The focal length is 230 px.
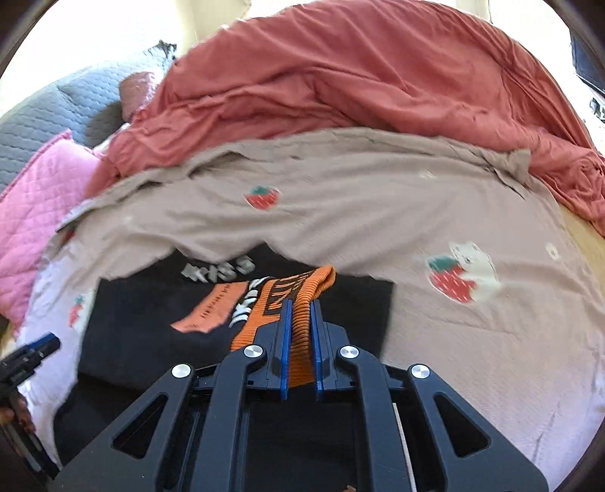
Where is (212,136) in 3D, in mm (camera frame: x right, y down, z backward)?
(-199, -256, -457)

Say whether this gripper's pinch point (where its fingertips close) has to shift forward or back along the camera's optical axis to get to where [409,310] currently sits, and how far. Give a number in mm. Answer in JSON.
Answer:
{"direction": "forward", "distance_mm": 78}

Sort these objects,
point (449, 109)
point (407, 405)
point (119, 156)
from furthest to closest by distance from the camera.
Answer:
point (119, 156) > point (449, 109) > point (407, 405)

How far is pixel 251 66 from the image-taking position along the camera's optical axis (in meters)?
0.388

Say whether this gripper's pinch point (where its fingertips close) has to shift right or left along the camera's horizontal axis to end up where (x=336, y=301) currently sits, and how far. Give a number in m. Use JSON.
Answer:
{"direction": "right", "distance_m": 0.033}

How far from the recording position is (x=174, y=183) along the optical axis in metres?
0.448

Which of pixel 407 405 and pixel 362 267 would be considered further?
pixel 362 267

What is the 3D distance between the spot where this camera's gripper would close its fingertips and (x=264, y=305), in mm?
30

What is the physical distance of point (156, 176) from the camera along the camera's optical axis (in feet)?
1.460

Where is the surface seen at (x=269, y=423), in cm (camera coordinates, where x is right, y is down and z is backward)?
(-2.6, 14.3, -14.9)

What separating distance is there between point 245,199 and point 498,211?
1.370ft

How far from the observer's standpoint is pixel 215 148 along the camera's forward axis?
43.0 cm

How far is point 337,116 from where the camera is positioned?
46.4cm

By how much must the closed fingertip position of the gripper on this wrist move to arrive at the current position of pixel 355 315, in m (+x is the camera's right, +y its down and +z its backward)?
(0.049, 0.025, -0.074)

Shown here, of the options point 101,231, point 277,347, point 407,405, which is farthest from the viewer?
point 101,231

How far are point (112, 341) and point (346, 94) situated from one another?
57.2 cm

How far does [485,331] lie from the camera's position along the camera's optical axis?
17.0cm

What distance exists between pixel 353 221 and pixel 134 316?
0.300m

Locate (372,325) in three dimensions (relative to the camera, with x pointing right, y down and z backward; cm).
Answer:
(6.6, 7.0, -19.7)

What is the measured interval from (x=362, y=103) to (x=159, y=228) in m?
0.453

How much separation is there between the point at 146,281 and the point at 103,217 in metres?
0.329

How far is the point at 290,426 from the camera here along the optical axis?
0.146m

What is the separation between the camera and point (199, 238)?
1.039 ft

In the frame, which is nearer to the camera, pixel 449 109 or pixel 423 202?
pixel 423 202

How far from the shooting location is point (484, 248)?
0.751 ft

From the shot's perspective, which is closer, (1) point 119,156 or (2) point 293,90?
(2) point 293,90

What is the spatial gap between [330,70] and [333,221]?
0.344 meters
